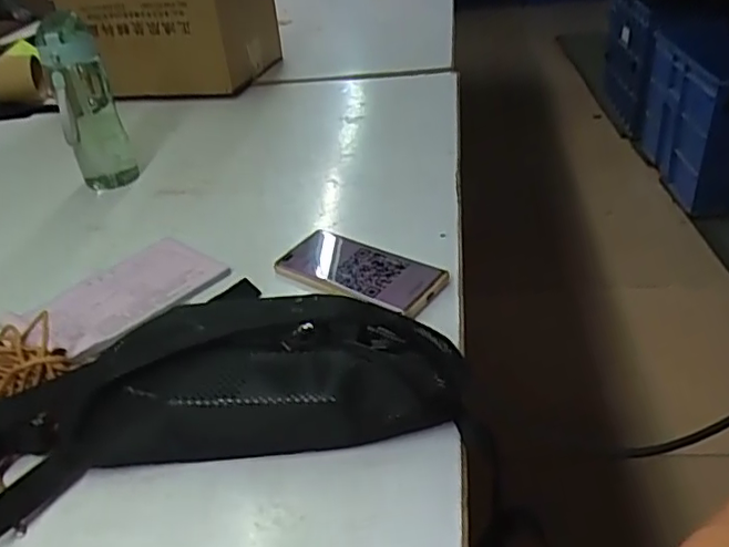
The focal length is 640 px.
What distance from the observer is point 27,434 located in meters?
0.451

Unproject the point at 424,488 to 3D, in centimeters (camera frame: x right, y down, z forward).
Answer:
(4.0, 14.3, 42.1)

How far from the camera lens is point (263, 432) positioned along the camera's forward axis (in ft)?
1.445

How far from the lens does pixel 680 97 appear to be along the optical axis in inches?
81.43

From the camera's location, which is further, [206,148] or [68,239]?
[206,148]

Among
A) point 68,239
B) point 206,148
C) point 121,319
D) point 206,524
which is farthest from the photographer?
point 206,148

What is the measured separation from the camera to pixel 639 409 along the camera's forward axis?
2040mm

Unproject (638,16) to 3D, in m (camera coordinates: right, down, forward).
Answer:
(1.055, -0.991, 2.449)

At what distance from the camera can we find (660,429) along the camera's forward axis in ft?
6.725

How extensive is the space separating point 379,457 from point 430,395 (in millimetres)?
60

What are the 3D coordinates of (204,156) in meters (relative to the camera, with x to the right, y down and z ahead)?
(-0.249, -0.182, 0.989)

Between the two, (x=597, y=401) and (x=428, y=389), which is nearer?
(x=428, y=389)

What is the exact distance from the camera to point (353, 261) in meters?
0.629

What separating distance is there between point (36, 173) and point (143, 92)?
0.334 m

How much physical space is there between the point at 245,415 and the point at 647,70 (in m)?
2.461

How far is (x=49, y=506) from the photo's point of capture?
1.422 ft

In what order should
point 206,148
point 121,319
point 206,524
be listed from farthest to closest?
point 206,148 > point 121,319 > point 206,524

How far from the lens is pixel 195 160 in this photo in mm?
1001

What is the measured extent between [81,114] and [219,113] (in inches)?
12.90

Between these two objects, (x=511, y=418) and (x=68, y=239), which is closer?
(x=68, y=239)

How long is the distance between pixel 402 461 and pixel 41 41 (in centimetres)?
64.2

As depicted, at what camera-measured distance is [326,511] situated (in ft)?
1.360

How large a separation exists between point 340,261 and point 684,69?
183.9 cm
